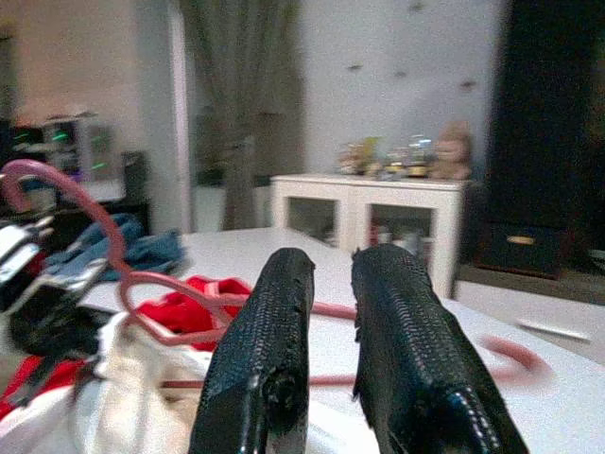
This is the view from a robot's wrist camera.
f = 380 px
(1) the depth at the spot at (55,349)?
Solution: roughly 11.2 inches
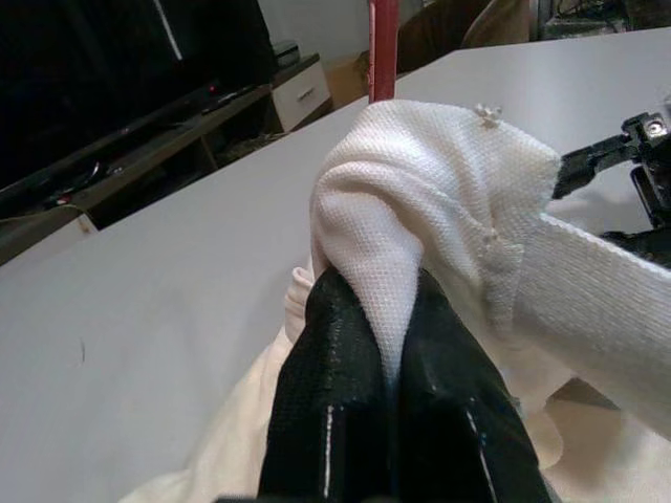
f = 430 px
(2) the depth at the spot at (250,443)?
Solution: roughly 8.6 inches
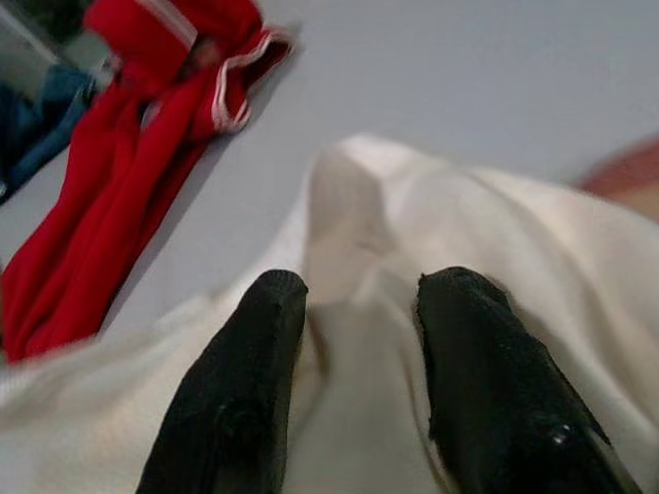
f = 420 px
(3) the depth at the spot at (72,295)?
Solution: roughly 9.3 inches
